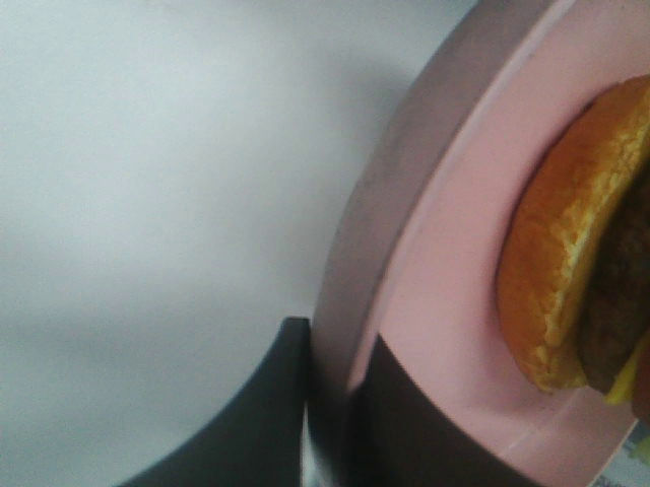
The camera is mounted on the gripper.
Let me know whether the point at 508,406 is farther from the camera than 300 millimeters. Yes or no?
no
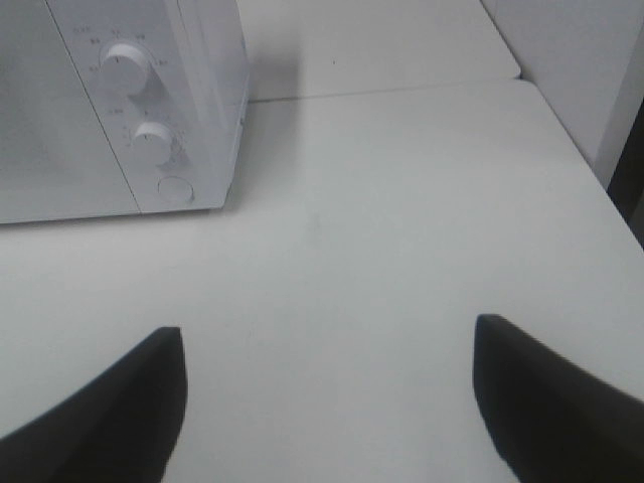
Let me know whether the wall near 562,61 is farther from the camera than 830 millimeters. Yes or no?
no
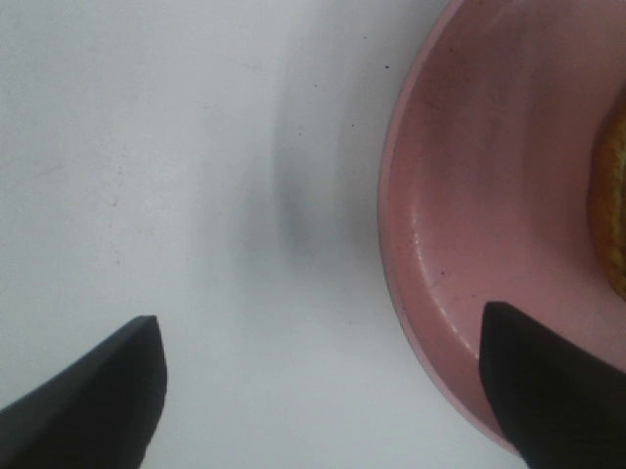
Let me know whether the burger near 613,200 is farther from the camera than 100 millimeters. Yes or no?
yes
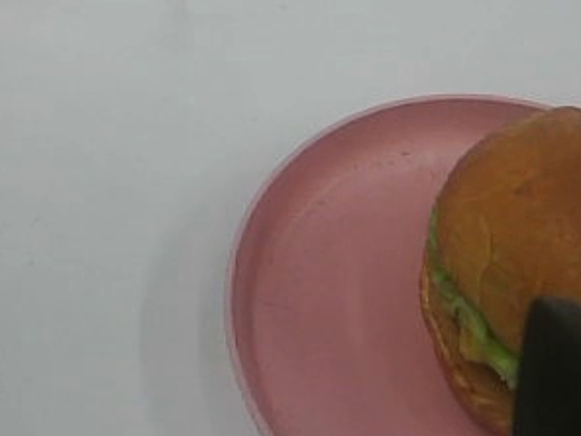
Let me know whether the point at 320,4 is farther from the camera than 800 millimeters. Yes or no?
no
